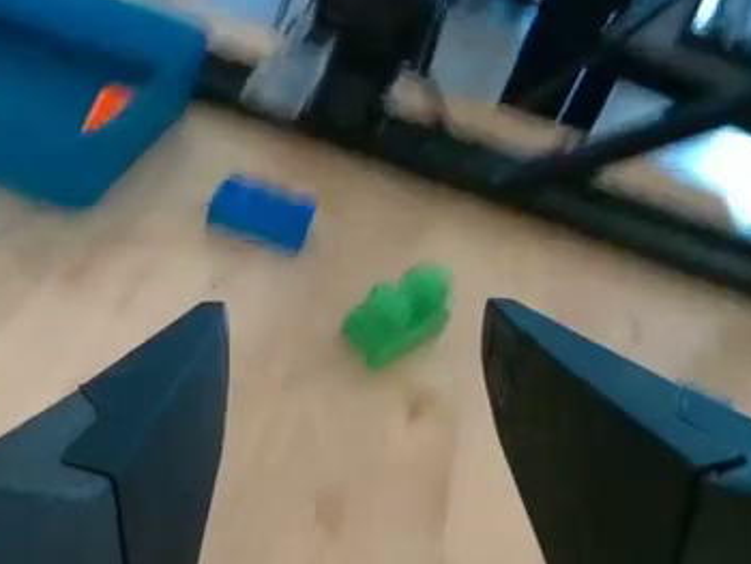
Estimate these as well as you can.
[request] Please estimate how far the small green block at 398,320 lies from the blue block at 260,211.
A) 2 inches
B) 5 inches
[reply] B)
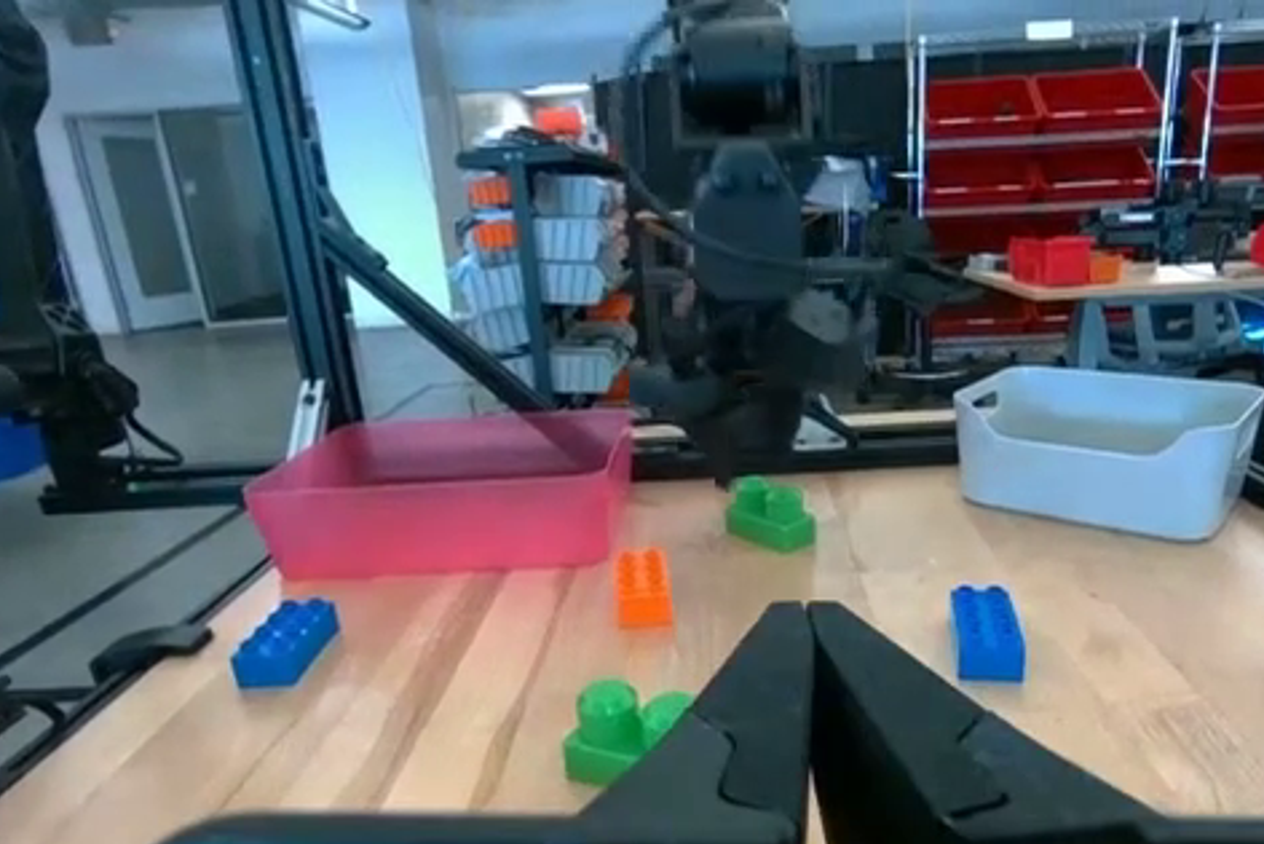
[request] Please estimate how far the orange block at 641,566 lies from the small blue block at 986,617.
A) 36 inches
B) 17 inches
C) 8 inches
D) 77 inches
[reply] C)
